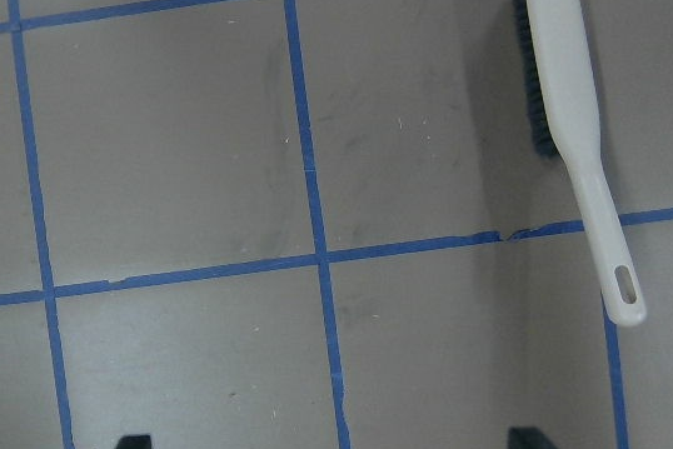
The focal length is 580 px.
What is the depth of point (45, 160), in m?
0.513
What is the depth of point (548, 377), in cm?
50.0
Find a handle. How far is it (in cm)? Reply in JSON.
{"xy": [621, 287], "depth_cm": 41.3}
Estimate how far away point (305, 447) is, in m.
0.510
